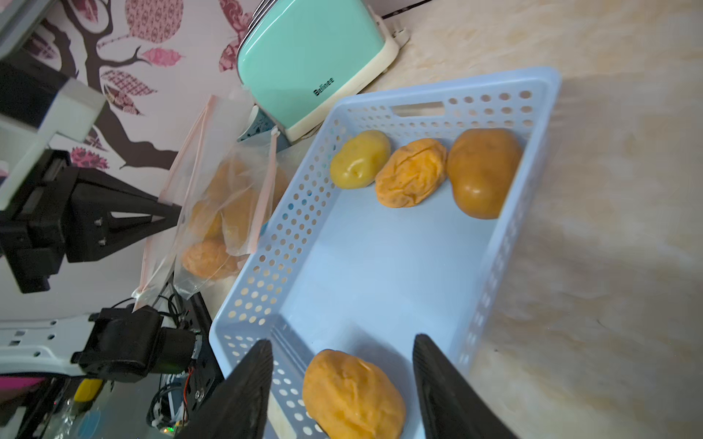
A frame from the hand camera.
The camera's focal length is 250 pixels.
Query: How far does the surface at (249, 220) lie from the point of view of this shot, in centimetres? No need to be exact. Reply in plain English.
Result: The surface at (249, 220) is at a depth of 32 centimetres.
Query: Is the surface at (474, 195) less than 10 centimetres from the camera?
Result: no
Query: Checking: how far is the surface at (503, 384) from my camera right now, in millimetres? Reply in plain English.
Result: The surface at (503, 384) lies at roughly 181 millimetres from the camera.
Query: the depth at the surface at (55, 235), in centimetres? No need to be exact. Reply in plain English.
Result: The surface at (55, 235) sits 18 centimetres from the camera.
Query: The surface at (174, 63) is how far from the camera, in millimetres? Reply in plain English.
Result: The surface at (174, 63) has a depth from the camera of 568 millimetres.
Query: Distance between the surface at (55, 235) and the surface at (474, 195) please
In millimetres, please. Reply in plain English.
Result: The surface at (474, 195) lies at a distance from the surface at (55, 235) of about 325 millimetres.
